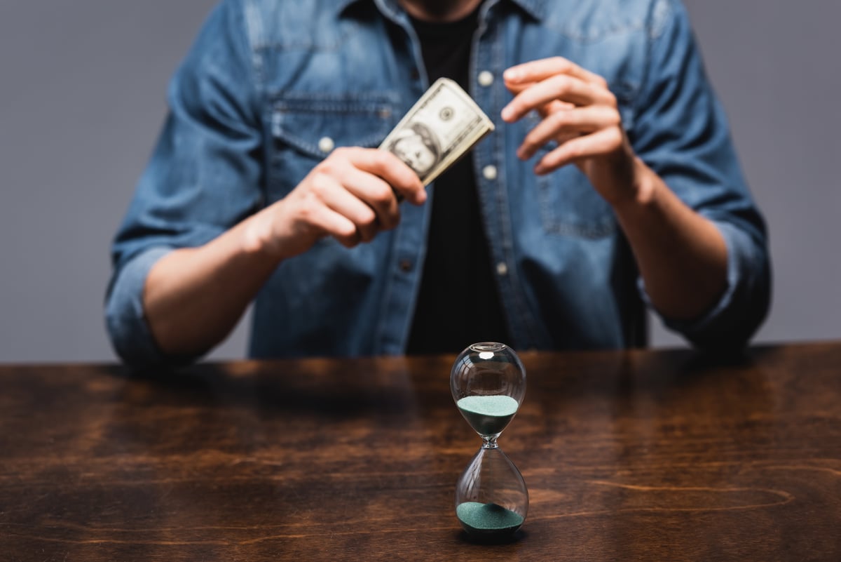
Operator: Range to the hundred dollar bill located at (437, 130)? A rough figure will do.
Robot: 137 cm
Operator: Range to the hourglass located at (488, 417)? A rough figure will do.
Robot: 106 cm
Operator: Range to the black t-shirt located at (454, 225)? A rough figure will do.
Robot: 167 cm
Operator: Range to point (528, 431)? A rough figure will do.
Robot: 127 cm
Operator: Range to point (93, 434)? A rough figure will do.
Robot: 129 cm
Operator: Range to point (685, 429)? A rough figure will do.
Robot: 127 cm
